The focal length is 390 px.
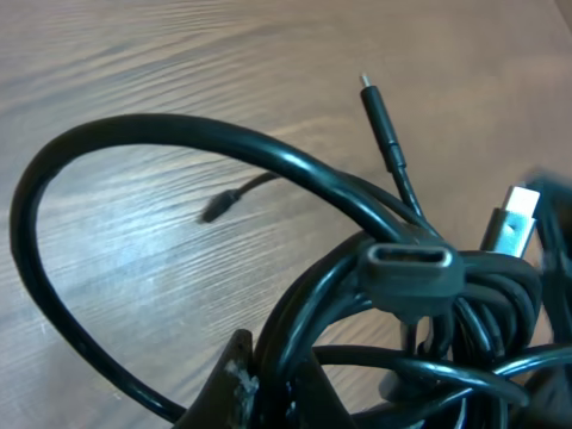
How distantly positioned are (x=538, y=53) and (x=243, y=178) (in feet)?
1.903

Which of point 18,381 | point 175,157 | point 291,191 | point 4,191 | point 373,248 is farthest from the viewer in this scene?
point 291,191

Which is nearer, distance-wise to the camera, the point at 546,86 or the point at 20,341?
the point at 20,341

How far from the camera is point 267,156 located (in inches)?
3.03

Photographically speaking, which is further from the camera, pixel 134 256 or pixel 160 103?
pixel 160 103

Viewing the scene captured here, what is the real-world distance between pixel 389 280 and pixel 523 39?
0.725 m

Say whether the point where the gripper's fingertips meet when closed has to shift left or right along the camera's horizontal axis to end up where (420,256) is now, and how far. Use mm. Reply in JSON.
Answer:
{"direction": "right", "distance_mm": 32}

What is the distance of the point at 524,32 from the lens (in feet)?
2.099

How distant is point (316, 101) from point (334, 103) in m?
0.023

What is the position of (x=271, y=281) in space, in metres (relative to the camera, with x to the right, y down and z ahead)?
(-0.014, 0.061, 0.353)

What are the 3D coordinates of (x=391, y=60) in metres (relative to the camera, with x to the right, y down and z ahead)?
(0.133, -0.195, 0.491)

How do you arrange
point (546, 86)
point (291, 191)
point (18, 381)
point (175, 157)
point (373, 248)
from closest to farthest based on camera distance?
point (373, 248), point (18, 381), point (175, 157), point (291, 191), point (546, 86)

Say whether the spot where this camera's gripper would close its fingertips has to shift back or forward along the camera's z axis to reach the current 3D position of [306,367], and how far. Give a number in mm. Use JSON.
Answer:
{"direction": "back", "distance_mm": 21}

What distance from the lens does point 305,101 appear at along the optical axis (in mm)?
419

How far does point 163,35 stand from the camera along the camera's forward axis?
37.0 centimetres

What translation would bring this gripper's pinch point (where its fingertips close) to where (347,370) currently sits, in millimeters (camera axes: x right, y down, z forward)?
(61, 112, 269)

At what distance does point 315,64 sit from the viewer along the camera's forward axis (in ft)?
1.437

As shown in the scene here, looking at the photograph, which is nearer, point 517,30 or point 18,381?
point 18,381

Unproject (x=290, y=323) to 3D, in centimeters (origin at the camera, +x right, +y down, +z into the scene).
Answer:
(0.1, 2.4, 8.5)

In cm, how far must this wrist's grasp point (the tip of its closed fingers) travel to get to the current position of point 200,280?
24.4

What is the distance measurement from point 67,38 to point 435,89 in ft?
1.402

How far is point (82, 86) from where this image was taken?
0.327 meters

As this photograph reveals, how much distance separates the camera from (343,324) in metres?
0.372

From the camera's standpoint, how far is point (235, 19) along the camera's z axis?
0.408m

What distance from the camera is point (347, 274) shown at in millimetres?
90

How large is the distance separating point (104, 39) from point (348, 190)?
0.351 m
